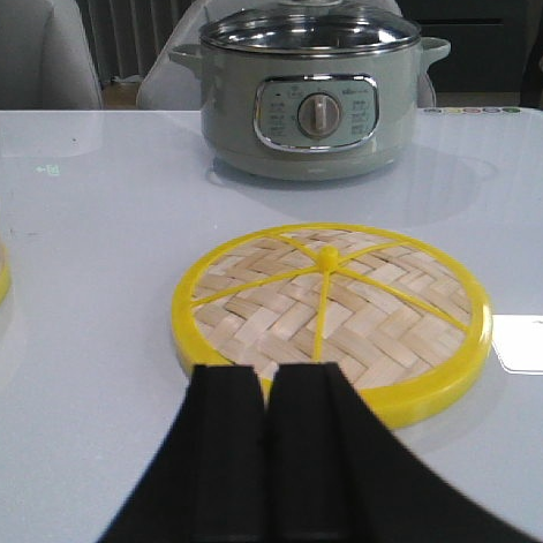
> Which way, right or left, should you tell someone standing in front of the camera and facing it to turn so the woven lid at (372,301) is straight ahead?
left
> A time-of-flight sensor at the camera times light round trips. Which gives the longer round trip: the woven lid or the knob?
the knob
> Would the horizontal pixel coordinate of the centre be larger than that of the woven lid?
no
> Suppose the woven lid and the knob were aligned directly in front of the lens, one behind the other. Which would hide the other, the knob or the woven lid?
the woven lid
